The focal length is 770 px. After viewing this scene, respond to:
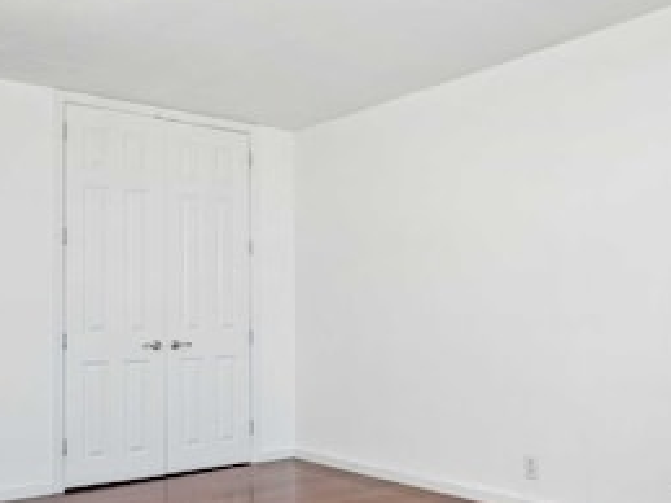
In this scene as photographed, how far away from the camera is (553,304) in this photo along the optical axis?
163 inches

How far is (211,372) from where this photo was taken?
598 cm

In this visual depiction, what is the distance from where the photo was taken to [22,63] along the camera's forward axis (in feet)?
16.6

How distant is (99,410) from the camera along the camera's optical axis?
5.50 m

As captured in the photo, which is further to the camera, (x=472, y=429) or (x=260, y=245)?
(x=260, y=245)

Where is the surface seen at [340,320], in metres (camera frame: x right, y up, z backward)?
(0.06, -0.53, -5.86)

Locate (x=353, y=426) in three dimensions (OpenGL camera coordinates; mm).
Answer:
(148, -1300, -5626)

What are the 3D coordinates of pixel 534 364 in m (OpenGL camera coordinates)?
(1.14, -0.64, -4.21)

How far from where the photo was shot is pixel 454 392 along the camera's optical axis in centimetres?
476

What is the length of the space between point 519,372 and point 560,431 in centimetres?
45

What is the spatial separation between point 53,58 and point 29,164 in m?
0.79

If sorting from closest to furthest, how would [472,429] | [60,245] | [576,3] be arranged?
[576,3]
[472,429]
[60,245]

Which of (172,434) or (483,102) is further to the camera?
(172,434)

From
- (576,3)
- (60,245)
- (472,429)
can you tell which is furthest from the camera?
(60,245)

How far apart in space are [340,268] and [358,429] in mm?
1213

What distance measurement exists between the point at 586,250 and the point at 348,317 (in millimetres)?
2257

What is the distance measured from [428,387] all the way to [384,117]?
192cm

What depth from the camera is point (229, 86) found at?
535 cm

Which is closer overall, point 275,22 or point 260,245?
point 275,22

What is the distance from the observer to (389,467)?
205 inches

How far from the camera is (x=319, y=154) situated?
6210mm

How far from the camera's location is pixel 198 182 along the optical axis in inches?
239

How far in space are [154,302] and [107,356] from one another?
0.50 m
